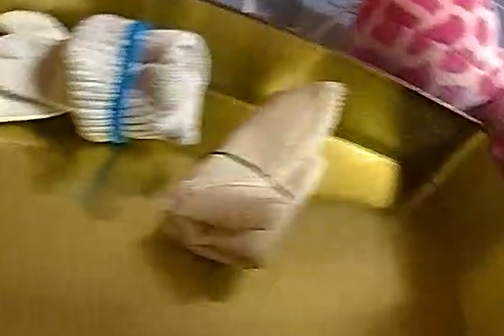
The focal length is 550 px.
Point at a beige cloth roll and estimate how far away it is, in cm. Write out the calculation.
Pixel: (253, 186)
Opposite edges: (226, 138), (309, 200)
Size in pixels = sqrt((309 - 226)^2 + (200 - 138)^2) = 104 px
Real size: about 4.5 cm
Depth = focal length * real size / size in pixels = 550 * 4.5 / 104 = 23.8 cm
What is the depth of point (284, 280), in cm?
23.7
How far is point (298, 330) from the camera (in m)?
0.226
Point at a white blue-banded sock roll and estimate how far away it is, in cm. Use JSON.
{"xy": [109, 87], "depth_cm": 20.3}
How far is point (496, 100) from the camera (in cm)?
29.7
